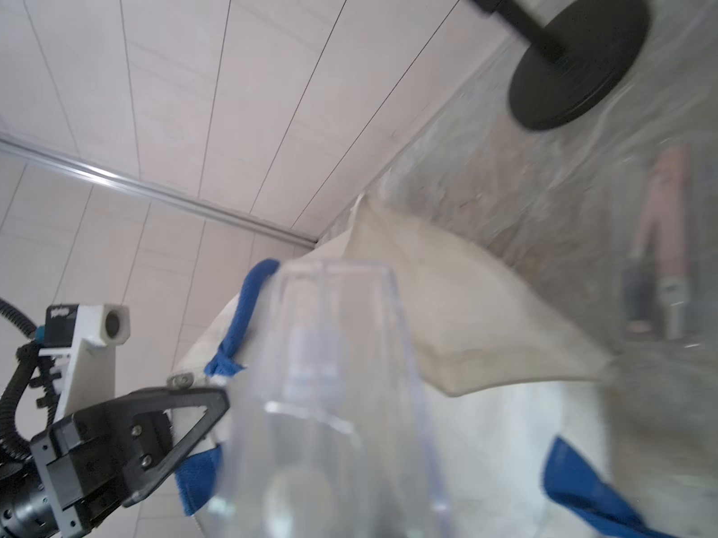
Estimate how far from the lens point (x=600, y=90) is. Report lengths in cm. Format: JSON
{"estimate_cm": 30}
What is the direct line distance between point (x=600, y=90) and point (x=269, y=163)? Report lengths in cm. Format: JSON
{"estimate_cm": 52}
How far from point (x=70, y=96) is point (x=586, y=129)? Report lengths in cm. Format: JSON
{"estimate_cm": 77}
